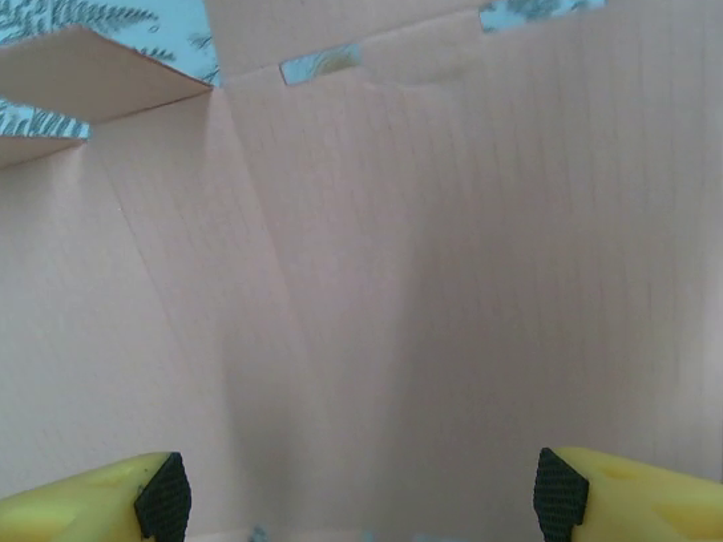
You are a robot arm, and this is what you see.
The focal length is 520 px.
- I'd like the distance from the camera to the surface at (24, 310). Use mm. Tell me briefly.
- From the viewpoint of this photo, the surface at (24, 310) is 209 mm away.
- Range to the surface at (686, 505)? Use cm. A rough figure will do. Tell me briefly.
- The surface at (686, 505) is at a depth of 7 cm.
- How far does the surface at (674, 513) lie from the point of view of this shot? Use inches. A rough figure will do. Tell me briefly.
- The camera sees the surface at (674, 513) at a depth of 3 in.
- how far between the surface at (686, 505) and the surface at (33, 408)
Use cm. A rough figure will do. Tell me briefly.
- From the surface at (686, 505) to the surface at (33, 408) it is 23 cm.
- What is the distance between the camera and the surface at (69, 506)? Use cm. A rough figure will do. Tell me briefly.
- From where the picture was taken, the surface at (69, 506) is about 7 cm away.
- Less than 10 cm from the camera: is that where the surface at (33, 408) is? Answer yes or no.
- no
